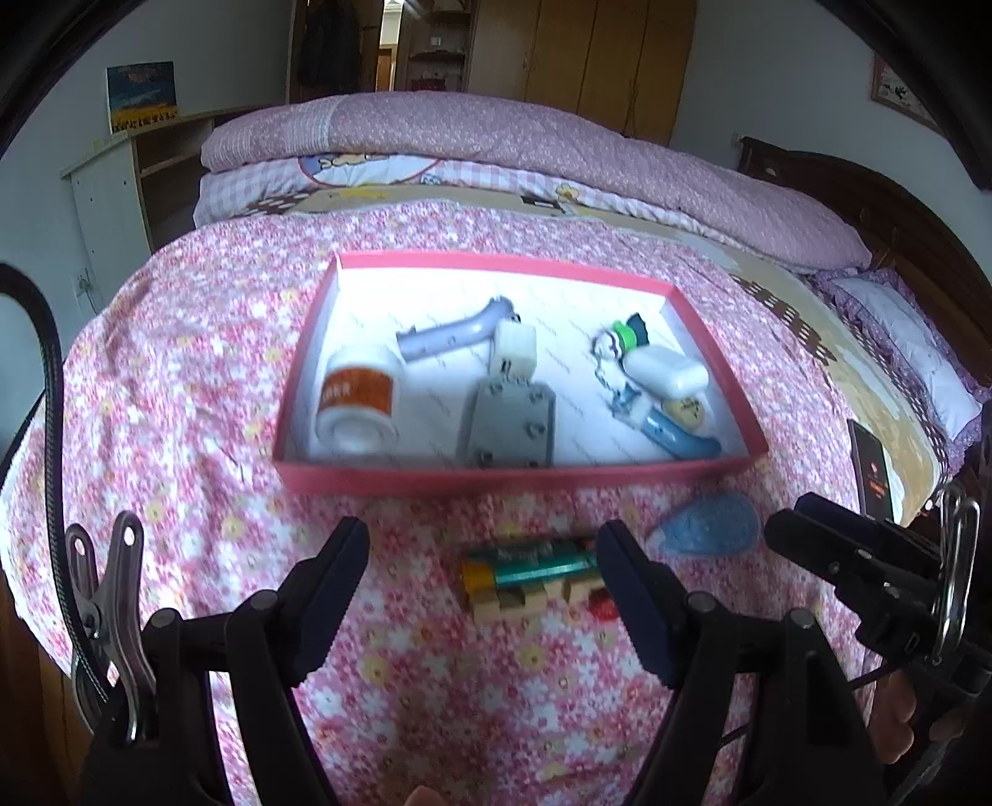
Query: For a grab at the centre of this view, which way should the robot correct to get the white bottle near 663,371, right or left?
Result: Right
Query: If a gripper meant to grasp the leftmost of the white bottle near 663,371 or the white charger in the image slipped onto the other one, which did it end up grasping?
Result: The white bottle
